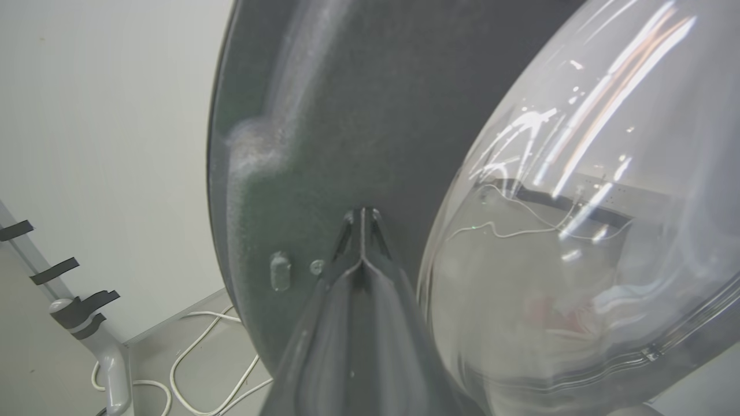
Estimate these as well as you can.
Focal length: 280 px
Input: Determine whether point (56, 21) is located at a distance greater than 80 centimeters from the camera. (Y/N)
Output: N
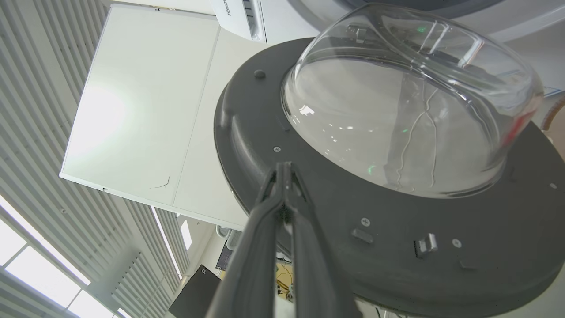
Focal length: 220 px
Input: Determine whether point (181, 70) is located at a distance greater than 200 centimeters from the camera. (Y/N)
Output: N
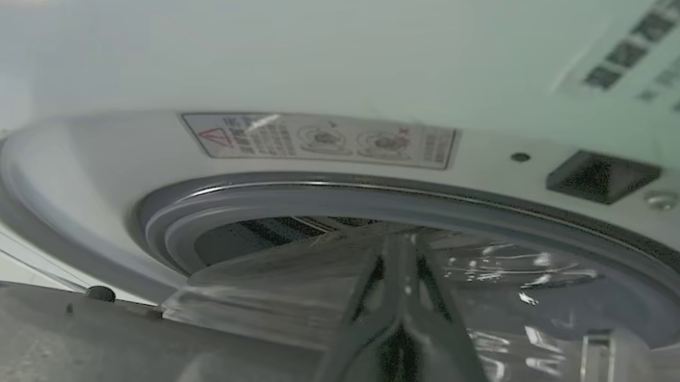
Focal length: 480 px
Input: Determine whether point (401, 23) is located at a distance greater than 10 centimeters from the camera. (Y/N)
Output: N
